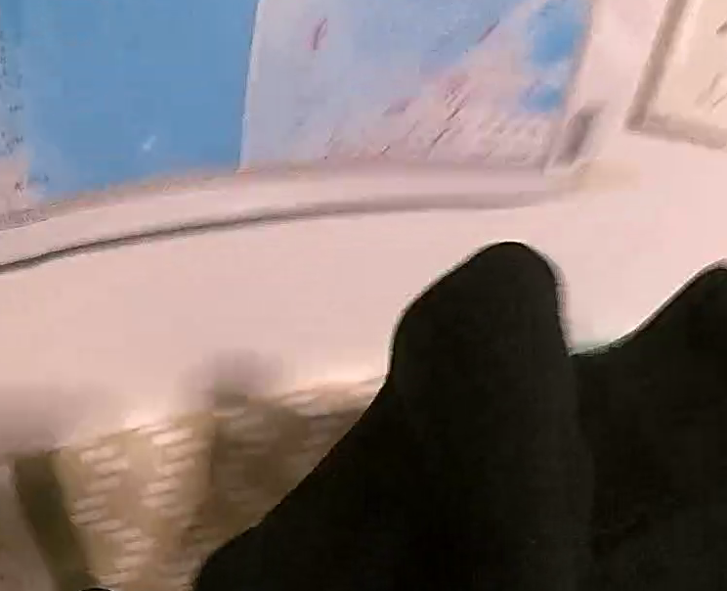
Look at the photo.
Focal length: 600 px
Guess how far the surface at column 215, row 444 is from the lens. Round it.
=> 26 centimetres
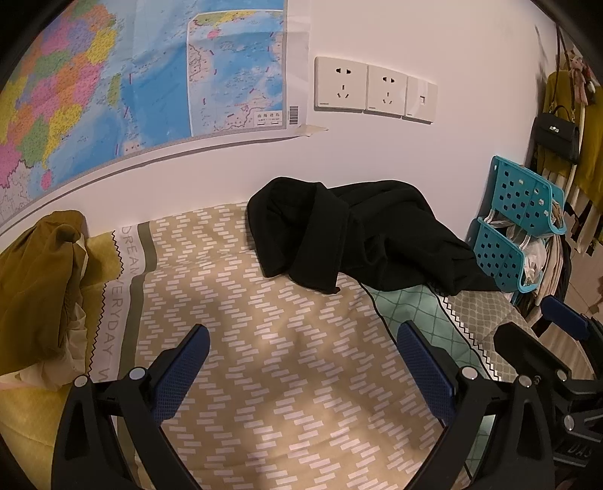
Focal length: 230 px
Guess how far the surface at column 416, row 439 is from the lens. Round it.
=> 13 centimetres
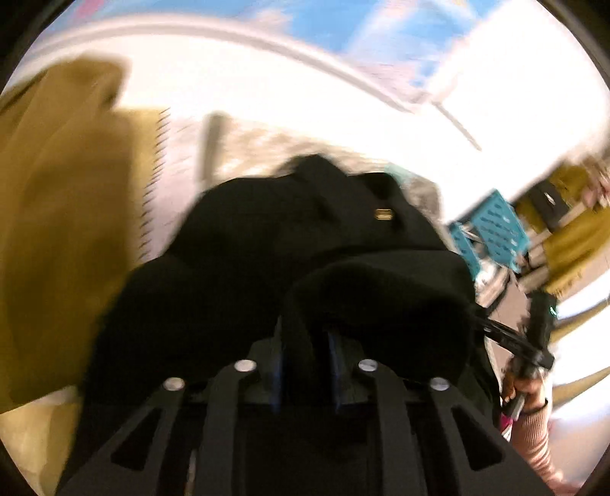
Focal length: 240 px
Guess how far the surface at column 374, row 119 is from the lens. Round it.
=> 29 centimetres
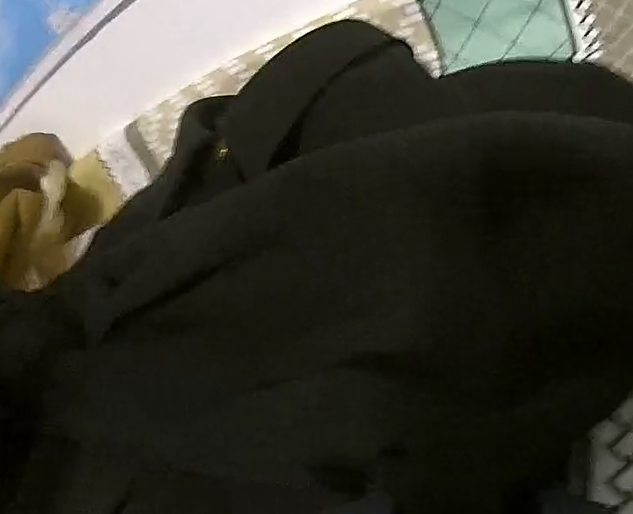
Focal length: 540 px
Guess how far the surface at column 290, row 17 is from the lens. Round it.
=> 37 centimetres
